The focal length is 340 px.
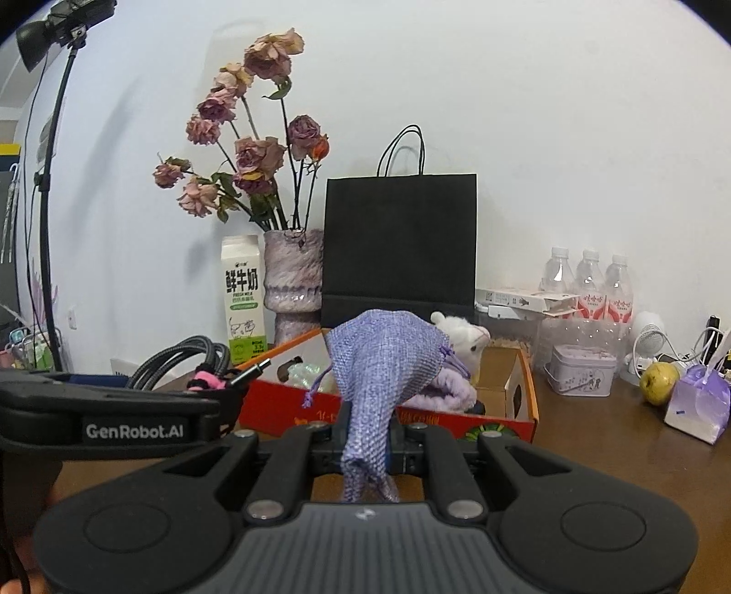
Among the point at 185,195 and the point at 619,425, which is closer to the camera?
the point at 619,425

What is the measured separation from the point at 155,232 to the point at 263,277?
52.0 cm

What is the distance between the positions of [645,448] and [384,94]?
2.454 ft

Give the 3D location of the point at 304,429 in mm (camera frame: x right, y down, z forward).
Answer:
(-19, 30, 97)

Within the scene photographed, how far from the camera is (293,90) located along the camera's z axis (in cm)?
61.9

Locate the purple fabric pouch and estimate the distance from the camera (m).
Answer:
(383, 360), 0.136 m

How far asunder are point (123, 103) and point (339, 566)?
1433mm

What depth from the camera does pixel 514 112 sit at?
1.654ft

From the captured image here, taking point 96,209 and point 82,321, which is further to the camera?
point 82,321

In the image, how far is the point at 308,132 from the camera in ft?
1.482

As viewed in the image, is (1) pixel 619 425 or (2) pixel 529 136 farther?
(2) pixel 529 136

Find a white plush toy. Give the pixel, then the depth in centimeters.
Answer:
(461,341), 33.1 centimeters

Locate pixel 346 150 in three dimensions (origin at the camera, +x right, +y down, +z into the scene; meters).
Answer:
(-0.043, -0.364, 0.623)

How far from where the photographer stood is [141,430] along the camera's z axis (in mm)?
86

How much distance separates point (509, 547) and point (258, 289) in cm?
60.3

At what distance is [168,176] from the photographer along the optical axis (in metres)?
0.548

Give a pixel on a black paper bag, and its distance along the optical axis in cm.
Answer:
(400, 246), 52.5 cm

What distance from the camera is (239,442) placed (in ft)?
0.273

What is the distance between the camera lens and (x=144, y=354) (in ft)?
3.159

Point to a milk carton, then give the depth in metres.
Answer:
(244, 296), 0.588 metres

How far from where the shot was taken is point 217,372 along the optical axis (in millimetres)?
186
